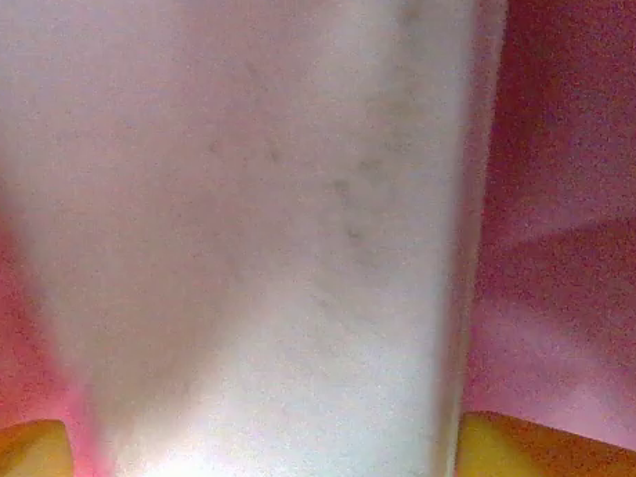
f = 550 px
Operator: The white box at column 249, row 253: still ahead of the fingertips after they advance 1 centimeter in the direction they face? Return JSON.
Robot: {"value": true}
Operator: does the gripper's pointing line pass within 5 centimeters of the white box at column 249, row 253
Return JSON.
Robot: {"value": true}
